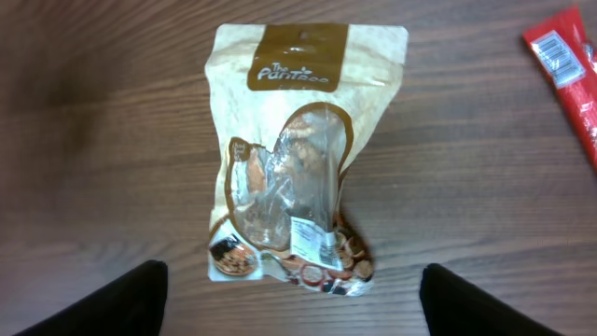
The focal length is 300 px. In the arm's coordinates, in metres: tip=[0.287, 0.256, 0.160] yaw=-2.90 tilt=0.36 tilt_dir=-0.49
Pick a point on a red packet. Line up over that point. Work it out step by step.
Red packet: pixel (569, 65)
Spot straight below the gripper: (350, 172)
Error right in the image ~ 0.136 m
Error up in the image ~ 0.081 m
Image right, in the arm's axes = (cos(yaw), sin(yaw)) = (cos(-2.90), sin(-2.90)) = (-0.971, -0.239)
Image up, in the arm's axes = (-sin(yaw), cos(yaw)) = (0.239, -0.971)
Move = error right * image right + error up * image up = 0.136 * (-0.971, -0.239) + 0.081 * (0.239, -0.971) = (-0.113, -0.111) m
New position = tip + move = (0.287, 0.256) + (-0.113, -0.111) = (0.174, 0.145) m
Distance to move = sqrt((-0.113)**2 + (-0.111)**2) = 0.158 m
Already lined up (within 0.02 m)? 0.158 >= 0.02, so no
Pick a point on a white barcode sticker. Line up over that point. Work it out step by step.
White barcode sticker: pixel (317, 242)
Spot straight below the gripper: (350, 172)
Error right in the image ~ -0.019 m
Error up in the image ~ -0.049 m
Image right, in the arm's axes = (cos(yaw), sin(yaw)) = (cos(-2.90), sin(-2.90)) = (-0.971, -0.239)
Image up, in the arm's axes = (-sin(yaw), cos(yaw)) = (0.239, -0.971)
Move = error right * image right + error up * image up = -0.019 * (-0.971, -0.239) + (-0.049) * (0.239, -0.971) = (0.007, 0.052) m
New position = tip + move = (0.287, 0.256) + (0.007, 0.052) = (0.294, 0.308) m
Distance to move = sqrt(0.007**2 + 0.052**2) = 0.052 m
Already lined up (within 0.02 m)? 0.052 >= 0.02, so no
